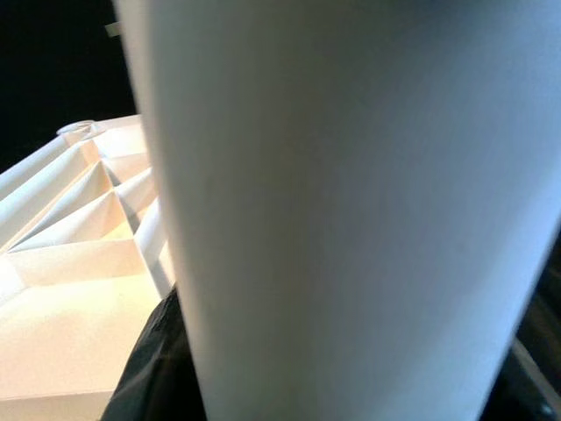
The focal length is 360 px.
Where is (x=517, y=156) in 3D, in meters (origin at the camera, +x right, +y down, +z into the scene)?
(0.032, -0.007, 0.048)

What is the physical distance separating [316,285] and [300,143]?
0.021m

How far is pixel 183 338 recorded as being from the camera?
61mm

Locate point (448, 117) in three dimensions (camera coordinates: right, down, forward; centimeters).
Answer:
(2.2, -1.1, 4.6)

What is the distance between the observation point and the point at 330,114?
0.150 ft

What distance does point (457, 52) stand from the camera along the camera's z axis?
0.144ft

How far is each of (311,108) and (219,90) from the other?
13mm

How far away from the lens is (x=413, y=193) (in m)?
0.048

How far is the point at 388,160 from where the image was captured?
47mm

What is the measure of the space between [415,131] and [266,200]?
0.87 inches

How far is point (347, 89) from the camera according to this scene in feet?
0.146

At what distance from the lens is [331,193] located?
0.049 meters

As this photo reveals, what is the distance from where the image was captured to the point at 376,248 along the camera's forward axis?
5.1 cm

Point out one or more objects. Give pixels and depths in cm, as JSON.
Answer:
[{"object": "blurry white leg", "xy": [351, 210], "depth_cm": 4.9}]

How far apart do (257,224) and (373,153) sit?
0.019m
